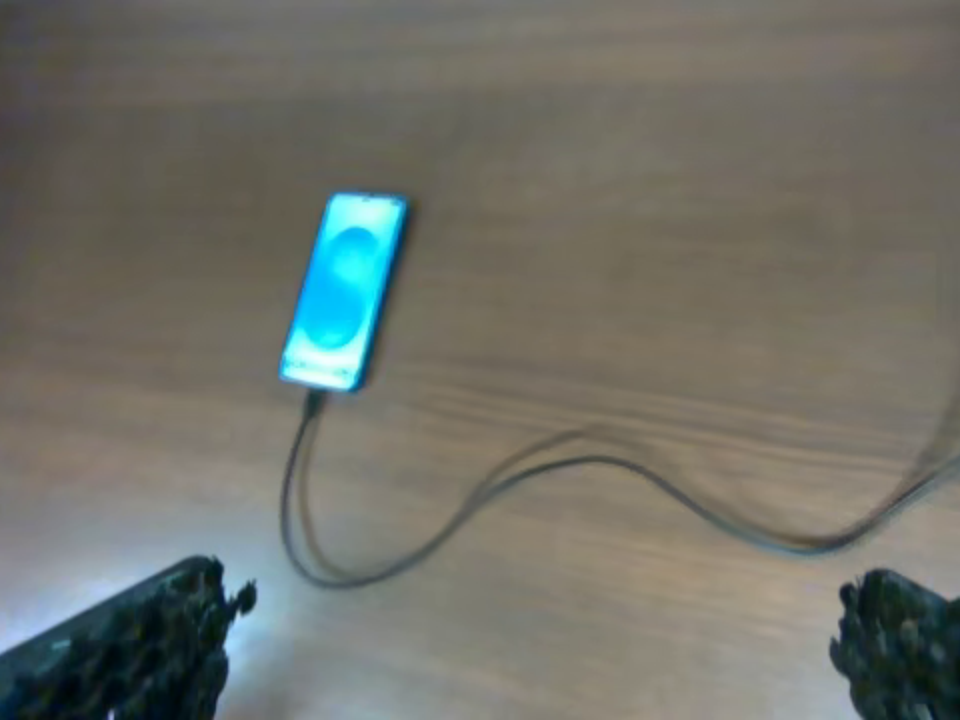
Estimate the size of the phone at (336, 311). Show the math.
Actual size ~ 16.2 cm
Edge pixels: (317, 386), (367, 195)
Size in pixels = sqrt((367 - 317)**2 + (386 - 195)**2) = 197 px
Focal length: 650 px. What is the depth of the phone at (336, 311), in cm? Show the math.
Distance from the camera = focal length * actual size / size in pixels = 650 * 16.2 / 197 = 53.5 cm
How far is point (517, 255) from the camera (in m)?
0.495
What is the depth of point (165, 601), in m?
0.080
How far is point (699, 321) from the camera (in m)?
0.444
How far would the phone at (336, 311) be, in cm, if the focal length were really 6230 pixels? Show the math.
Distance from the camera = focal length * actual size / size in pixels = 6230 * 16.2 / 197 = 512.3 cm
